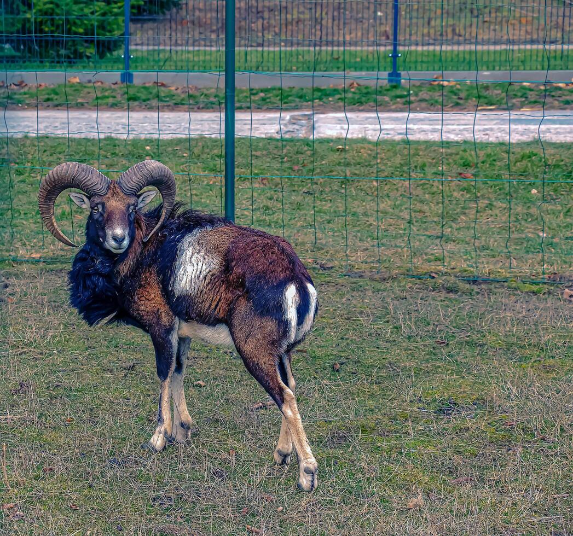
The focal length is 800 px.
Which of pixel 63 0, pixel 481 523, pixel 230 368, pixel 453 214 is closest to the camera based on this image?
pixel 481 523

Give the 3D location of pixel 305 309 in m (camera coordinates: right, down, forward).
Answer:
(0.10, 0.23, 4.41)

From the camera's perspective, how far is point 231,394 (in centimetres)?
536

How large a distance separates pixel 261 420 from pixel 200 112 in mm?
9188

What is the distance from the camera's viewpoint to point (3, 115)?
43.0 feet

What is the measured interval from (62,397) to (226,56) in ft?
9.79

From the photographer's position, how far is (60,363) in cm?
573

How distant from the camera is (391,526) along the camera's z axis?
12.8ft

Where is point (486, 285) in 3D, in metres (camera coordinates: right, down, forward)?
(1.79, 0.16, 7.18)

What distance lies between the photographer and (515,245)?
8.09 meters

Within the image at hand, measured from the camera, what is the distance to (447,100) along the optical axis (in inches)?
527

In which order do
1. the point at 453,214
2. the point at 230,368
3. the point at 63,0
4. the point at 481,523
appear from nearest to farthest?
the point at 481,523 < the point at 230,368 < the point at 453,214 < the point at 63,0

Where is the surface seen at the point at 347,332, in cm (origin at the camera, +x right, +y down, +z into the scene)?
(48, 50, 629)

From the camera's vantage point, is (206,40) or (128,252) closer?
(128,252)

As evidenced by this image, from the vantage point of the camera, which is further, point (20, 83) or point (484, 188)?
point (20, 83)

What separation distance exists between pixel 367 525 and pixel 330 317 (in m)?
2.76

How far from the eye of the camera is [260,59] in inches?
669

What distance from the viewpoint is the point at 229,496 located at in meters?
4.18

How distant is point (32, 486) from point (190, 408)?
3.97 feet

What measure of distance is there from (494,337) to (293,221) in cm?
315

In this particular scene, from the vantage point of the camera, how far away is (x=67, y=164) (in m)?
4.74

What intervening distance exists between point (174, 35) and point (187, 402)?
599 inches

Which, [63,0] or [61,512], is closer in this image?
[61,512]
